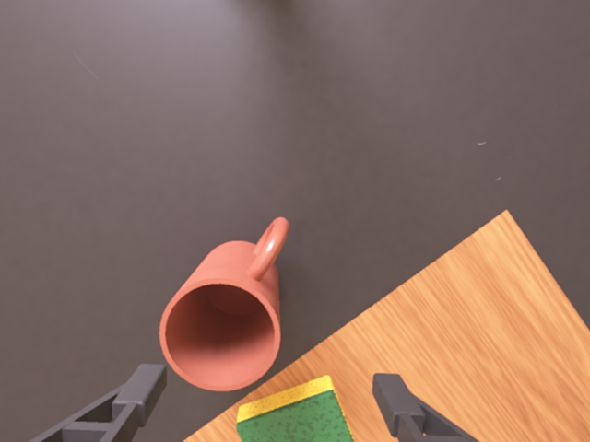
viewer distance to the sponge seen at [296, 415]: 0.265 m
pixel [554, 165] camera depth: 0.275 m
the mug seen at [227, 317] depth estimate: 0.265 m
pixel [451, 357] z distance from camera: 0.294 m
distance camera to pixel [340, 251]: 0.274 m
